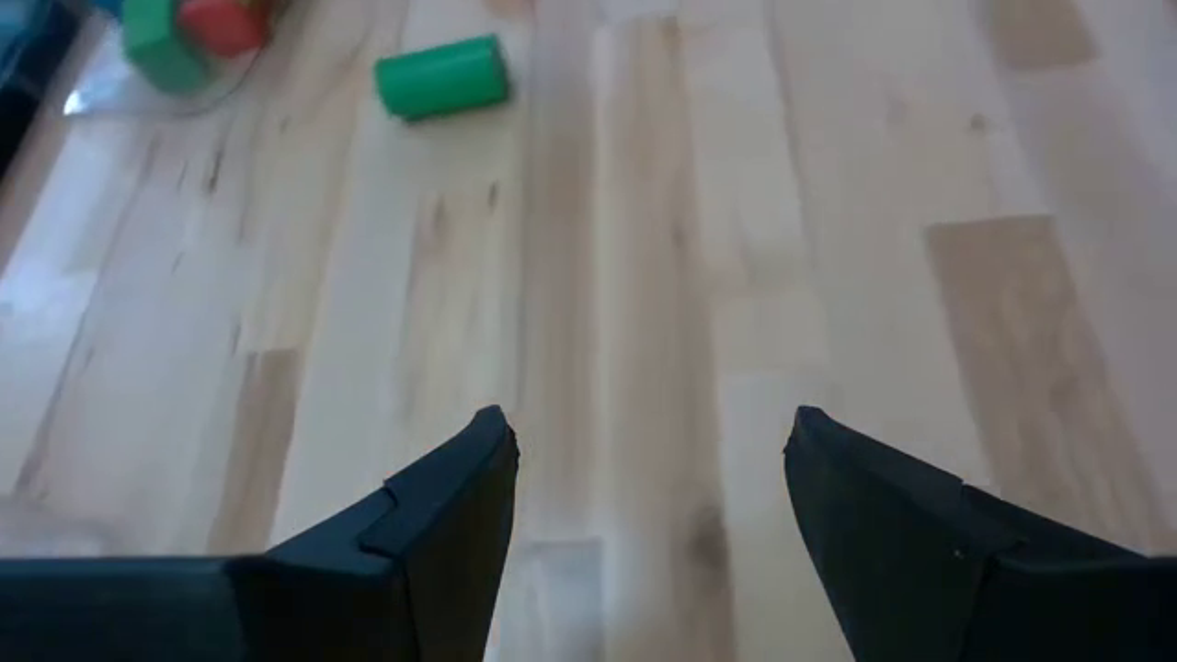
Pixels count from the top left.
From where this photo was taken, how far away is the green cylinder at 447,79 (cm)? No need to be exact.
29 cm.

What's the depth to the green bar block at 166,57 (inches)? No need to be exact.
13 in from the camera.

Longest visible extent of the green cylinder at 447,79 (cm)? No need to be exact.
Roughly 6 cm.

